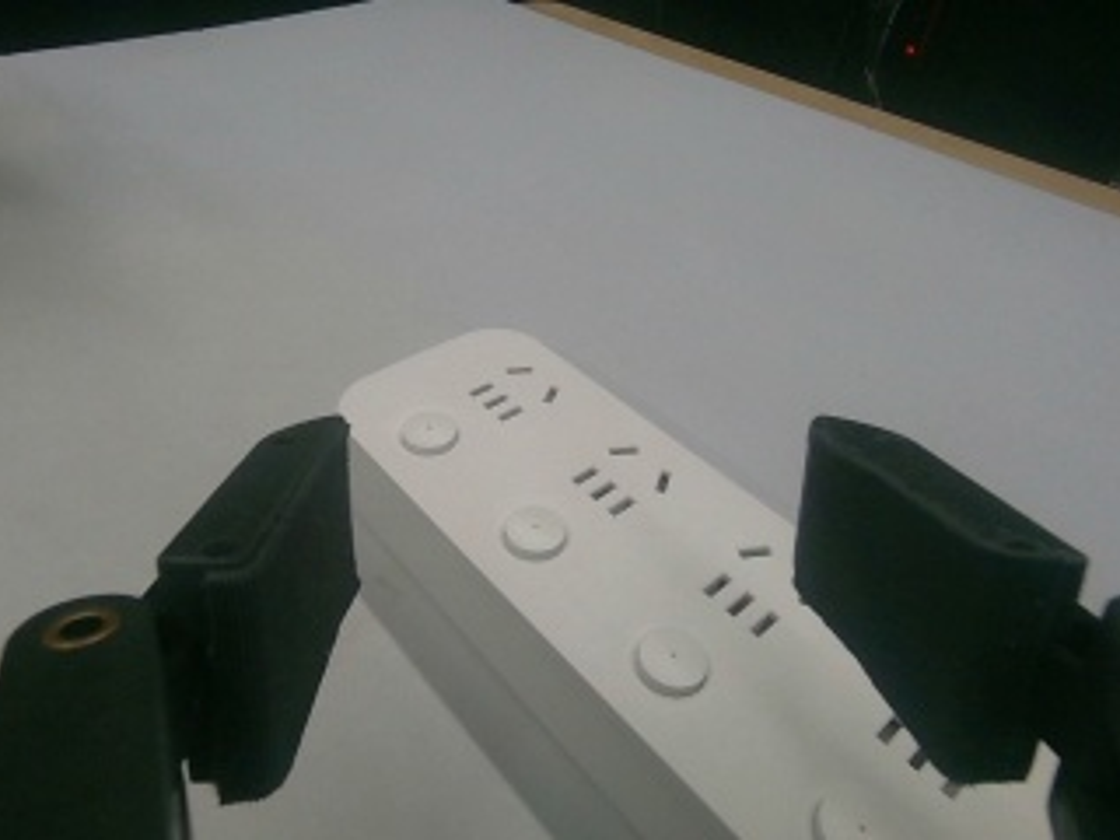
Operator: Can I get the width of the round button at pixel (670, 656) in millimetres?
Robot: 15
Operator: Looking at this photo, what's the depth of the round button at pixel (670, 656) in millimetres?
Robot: 152
